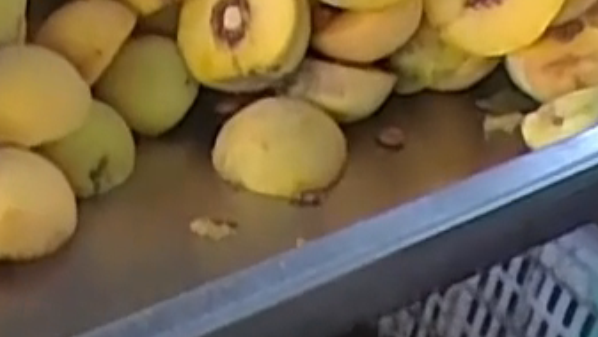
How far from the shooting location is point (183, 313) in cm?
38.6

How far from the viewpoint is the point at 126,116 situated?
22.46 inches

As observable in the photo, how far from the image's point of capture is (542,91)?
56.2 centimetres

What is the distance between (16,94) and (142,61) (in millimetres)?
92

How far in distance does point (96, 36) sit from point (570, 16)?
0.808 feet

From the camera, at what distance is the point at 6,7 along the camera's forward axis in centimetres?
51.6

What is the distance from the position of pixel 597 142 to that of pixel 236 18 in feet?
0.625

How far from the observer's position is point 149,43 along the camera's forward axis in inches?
22.69

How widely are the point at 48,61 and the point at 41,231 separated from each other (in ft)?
0.310

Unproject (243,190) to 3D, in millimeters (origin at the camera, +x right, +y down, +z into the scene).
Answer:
(-28, 11, 544)

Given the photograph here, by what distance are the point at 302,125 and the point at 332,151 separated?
0.022m

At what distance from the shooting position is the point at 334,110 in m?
0.572

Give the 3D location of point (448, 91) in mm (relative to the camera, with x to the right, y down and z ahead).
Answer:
(85, -44, 618)

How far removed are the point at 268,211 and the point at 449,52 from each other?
0.137 m

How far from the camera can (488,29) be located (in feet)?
1.871

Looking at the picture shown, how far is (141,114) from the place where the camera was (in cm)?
57.2

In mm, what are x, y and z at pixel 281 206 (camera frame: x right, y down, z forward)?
(-9, 19, 539)

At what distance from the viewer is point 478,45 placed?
22.85 inches
